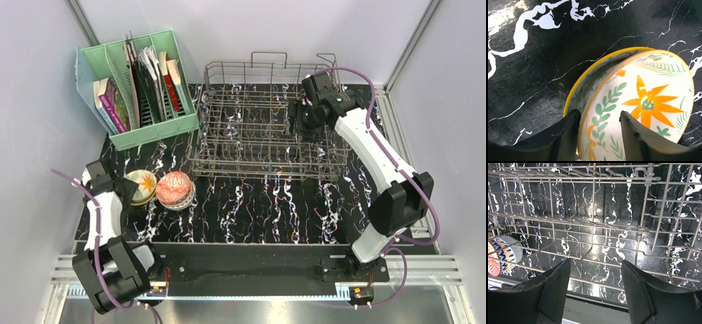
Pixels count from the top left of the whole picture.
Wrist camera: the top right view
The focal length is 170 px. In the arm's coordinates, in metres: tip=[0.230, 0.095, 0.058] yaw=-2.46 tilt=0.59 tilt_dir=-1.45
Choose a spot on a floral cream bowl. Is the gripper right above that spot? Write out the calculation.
Floral cream bowl: at (653, 95)
Going straight down, the gripper lands at: (585, 94)
Gap right in the picture ≈ 0.063 m
Gap up in the picture ≈ 0.007 m
Picture right, in the arm's axes = (cos(yaw), sin(yaw)) = (cos(-2.46), sin(-2.46)) = (-0.777, -0.630)
Picture up, in the arm's axes = (-sin(yaw), cos(yaw)) = (0.630, -0.777)
Move = gap right × picture right + gap up × picture up = 0.063 × (-0.777, -0.630) + 0.007 × (0.630, -0.777) = (-0.045, -0.045) m
Target = tip + move = (0.230, 0.095) + (-0.045, -0.045) = (0.185, 0.050) m
Distance to move = √((-0.045)² + (-0.045)²) = 0.064 m
Lined up (within 0.02 m)? 0.064 ≥ 0.02, so no
